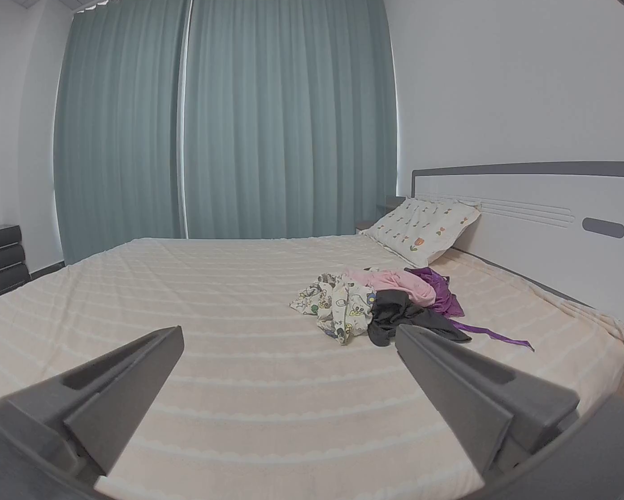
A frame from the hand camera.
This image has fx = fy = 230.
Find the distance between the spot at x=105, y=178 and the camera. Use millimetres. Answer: Somewhere near 1538 millimetres.
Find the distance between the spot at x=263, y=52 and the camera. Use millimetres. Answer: Somewhere near 1437 millimetres.
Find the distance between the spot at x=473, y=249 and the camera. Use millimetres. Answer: Somewhere near 1036 millimetres.
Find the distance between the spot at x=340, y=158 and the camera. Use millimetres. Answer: Somewhere near 1783 millimetres.
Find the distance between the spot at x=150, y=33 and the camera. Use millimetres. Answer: Somewhere near 1209 millimetres.
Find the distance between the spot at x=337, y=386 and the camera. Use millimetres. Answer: Somewhere near 418 millimetres.
